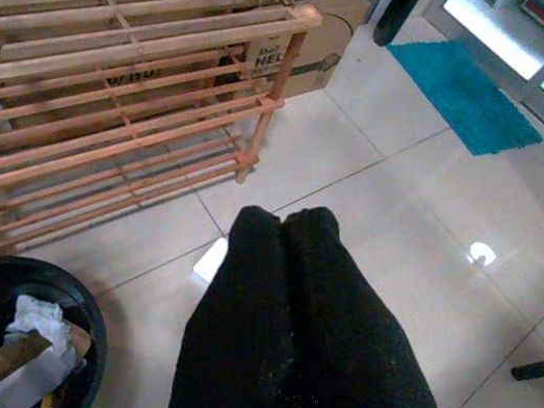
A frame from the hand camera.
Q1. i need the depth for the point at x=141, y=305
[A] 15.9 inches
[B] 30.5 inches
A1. [B] 30.5 inches

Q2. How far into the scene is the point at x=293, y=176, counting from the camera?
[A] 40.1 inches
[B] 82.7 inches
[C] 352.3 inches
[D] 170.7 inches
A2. [A] 40.1 inches

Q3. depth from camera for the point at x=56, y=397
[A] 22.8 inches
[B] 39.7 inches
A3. [A] 22.8 inches

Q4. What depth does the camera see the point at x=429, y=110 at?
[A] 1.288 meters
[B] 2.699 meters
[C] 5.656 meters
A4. [A] 1.288 meters

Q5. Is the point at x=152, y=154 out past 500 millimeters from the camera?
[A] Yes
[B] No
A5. [A] Yes

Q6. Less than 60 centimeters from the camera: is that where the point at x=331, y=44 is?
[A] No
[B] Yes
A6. [A] No

